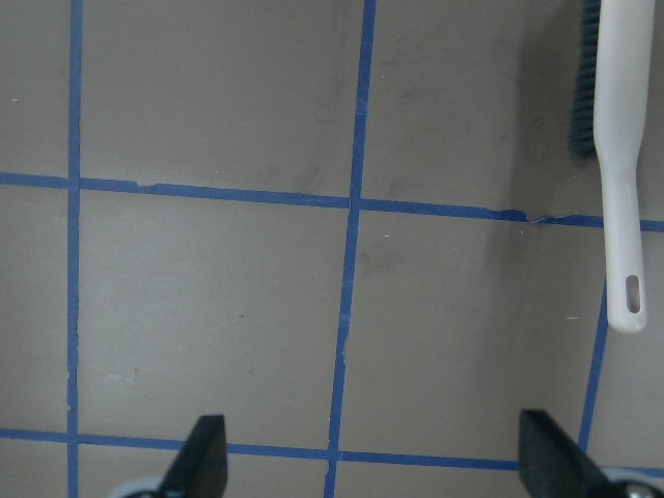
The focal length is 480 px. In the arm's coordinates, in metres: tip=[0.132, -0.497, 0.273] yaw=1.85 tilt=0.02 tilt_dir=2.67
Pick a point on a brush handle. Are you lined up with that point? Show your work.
Brush handle: pixel (626, 20)
Going straight down, the gripper lands at: (344, 289)
Error right in the image ~ 0.210 m
Error up in the image ~ 0.209 m
Image right, in the arm's axes = (cos(yaw), sin(yaw)) = (cos(1.85), sin(1.85)) = (-0.276, 0.961)
Image up, in the arm's axes = (-sin(yaw), cos(yaw)) = (-0.961, -0.276)
Move = error right * image right + error up * image up = 0.210 * (-0.276, 0.961) + 0.209 * (-0.961, -0.276) = (-0.259, 0.144) m
Target = tip + move = (0.132, -0.497) + (-0.259, 0.144) = (-0.127, -0.353) m
Length of the move = sqrt((-0.259)**2 + 0.144**2) = 0.296 m
Lined up (within 0.02 m)? 0.296 >= 0.02, so no
